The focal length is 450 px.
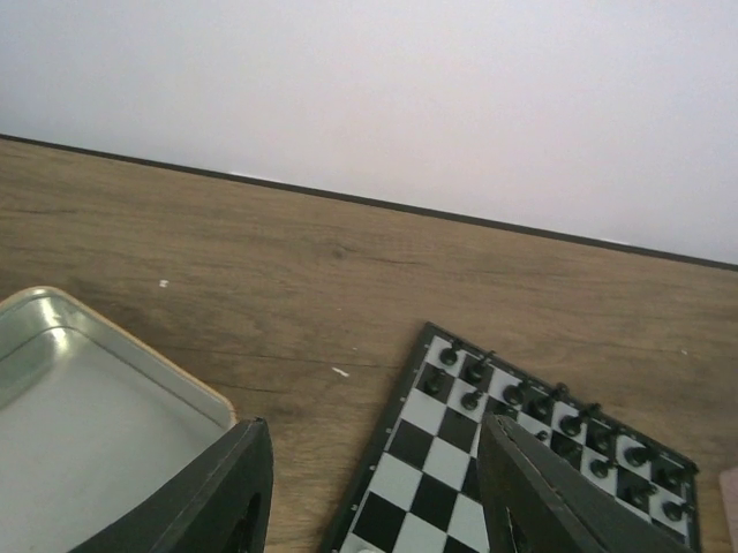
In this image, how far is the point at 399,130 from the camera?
1.726 feet

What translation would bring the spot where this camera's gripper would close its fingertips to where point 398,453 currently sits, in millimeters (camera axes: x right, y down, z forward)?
(19, 100, 256)

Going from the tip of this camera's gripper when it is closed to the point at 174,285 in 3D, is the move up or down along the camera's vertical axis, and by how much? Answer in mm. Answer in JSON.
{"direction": "up", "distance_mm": 30}

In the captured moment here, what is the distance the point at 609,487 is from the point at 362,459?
8.43 inches

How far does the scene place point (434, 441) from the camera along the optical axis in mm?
365

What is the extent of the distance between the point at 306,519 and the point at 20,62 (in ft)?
1.685

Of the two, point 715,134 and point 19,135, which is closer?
point 19,135

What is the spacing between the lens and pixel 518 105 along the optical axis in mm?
509

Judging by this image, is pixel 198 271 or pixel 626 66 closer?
pixel 198 271

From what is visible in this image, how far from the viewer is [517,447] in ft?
0.249

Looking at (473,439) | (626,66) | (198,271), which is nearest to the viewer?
(473,439)

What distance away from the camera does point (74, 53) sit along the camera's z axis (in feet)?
1.460

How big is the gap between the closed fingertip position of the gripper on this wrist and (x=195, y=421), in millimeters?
291

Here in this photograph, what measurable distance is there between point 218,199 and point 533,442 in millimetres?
486

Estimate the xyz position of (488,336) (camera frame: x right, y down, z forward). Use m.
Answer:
(0.121, 0.060, 0.476)

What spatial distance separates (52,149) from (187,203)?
0.161m

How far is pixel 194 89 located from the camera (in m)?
0.478

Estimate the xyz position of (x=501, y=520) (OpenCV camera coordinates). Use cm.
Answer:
(2.3, 4.4, 8.2)

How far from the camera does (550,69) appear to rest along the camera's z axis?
1.573 ft

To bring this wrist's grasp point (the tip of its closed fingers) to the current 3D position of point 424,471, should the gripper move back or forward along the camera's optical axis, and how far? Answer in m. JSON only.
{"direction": "forward", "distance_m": 0.252}

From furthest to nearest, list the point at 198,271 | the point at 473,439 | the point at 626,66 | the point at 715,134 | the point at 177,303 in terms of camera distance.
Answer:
the point at 715,134, the point at 626,66, the point at 198,271, the point at 177,303, the point at 473,439

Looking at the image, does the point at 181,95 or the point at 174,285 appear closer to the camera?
the point at 174,285

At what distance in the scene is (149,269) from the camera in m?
0.421

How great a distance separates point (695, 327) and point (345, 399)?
0.480 m

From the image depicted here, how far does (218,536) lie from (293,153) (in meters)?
0.520

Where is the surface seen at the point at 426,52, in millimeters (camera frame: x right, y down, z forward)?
(54, -233, 460)

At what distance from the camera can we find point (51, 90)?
47.2cm
